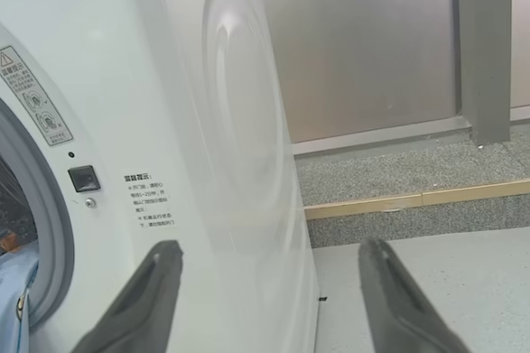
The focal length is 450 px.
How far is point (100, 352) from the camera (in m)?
0.076
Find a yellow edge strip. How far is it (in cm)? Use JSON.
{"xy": [384, 206], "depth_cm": 103.3}
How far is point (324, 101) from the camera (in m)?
1.272
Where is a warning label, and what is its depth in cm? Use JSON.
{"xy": [6, 61], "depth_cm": 34.2}
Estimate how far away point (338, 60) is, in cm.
121.7
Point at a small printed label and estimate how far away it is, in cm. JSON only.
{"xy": [147, 190], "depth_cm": 35.3}
